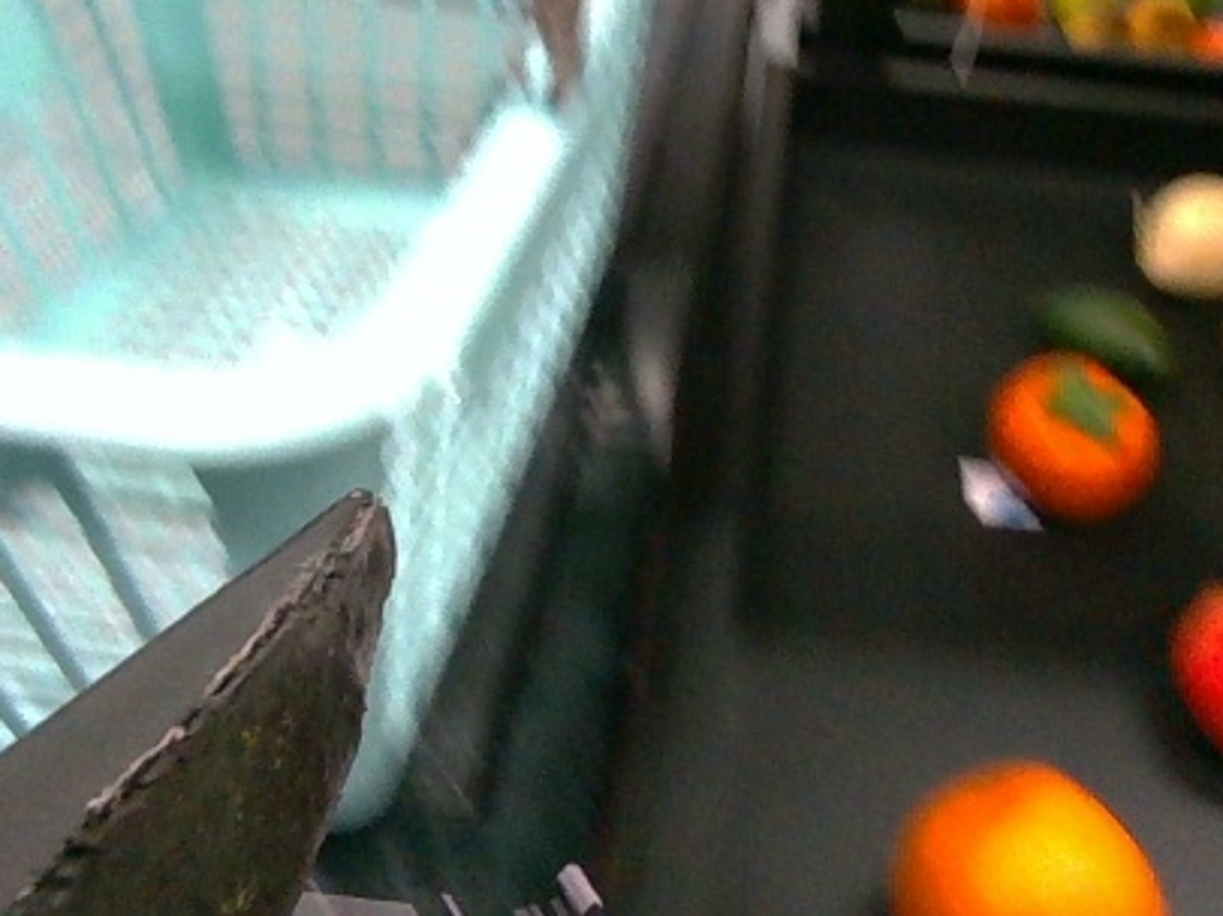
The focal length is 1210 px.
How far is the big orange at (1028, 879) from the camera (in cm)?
44.7
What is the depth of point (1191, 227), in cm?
85.5
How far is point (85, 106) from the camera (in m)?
0.47
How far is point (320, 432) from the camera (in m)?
0.20
